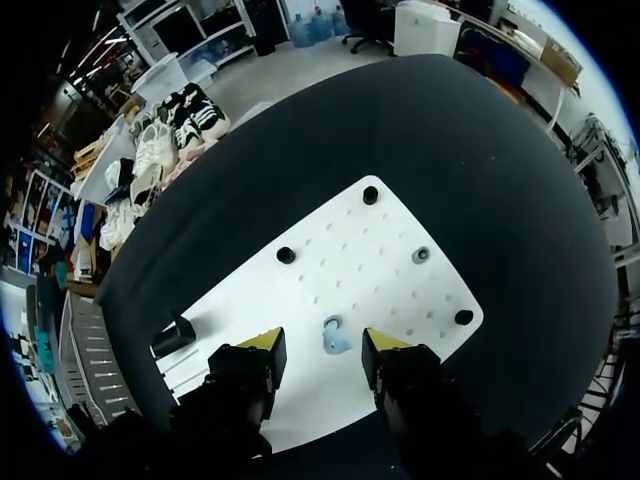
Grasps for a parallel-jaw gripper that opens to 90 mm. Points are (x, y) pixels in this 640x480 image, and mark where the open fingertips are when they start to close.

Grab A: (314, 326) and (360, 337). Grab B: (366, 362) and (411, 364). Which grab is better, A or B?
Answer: A

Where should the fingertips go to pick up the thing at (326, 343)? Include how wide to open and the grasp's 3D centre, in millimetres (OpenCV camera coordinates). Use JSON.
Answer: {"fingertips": [[313, 345], [356, 317]], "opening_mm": 36, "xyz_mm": [7, 56, 137]}

